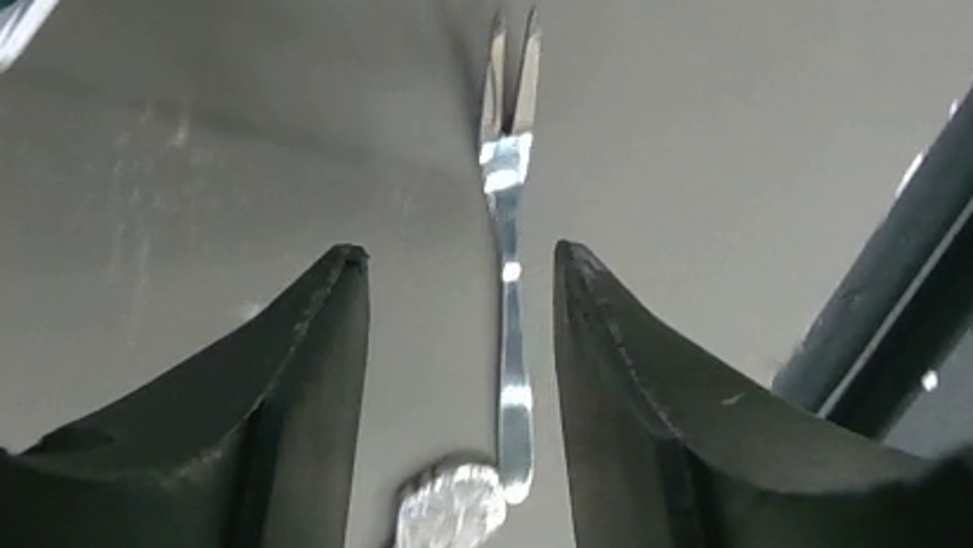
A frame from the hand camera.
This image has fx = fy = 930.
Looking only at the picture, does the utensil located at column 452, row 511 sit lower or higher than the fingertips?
lower
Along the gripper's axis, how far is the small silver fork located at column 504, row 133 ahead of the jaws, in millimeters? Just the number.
29
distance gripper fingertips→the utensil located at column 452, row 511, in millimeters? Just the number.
94
